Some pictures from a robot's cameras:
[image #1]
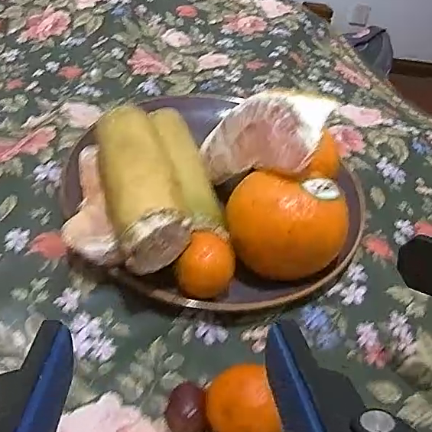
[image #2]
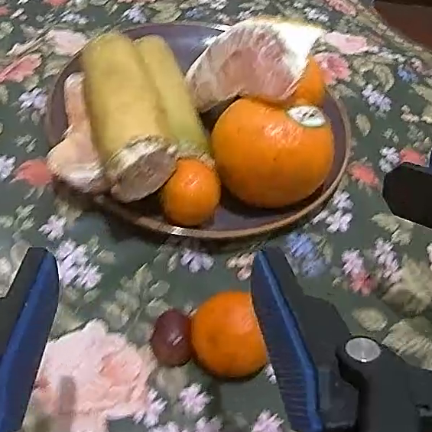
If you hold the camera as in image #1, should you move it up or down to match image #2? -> Down.
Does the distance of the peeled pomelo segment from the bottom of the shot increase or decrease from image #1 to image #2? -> Increase.
